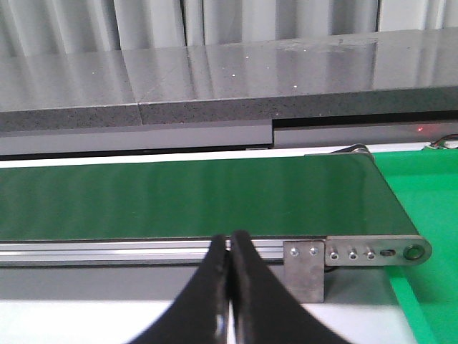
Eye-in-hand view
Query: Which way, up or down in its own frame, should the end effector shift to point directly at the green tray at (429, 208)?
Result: down
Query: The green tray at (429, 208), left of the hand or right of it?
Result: right
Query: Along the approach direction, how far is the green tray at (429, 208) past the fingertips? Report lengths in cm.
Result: about 23.3 cm
